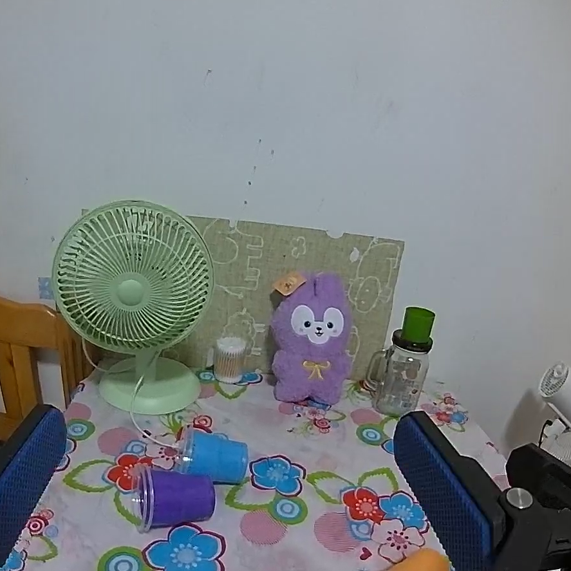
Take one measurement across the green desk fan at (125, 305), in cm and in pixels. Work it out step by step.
Physical size ≈ 20.5 cm
Endpoints: (55, 295), (201, 316)
Apparent size = √((201 - 55)² + (316 - 295)²) = 148 px
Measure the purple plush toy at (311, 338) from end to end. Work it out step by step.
Physical size ≈ 21.2 cm
Endpoints: (311, 275), (311, 397)
Apparent size = 397 - 275 = 122 px
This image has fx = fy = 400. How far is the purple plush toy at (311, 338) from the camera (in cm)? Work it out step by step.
Depth = focal length · physical size / apparent size = 400 · 21.2 / 122 = 69.5 cm
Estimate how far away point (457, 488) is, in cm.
7.2
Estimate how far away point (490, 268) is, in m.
0.70
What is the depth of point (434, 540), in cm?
35.6
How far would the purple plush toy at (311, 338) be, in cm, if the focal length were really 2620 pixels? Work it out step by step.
Depth = focal length · physical size / apparent size = 2620 · 21.2 / 122 = 455.3 cm
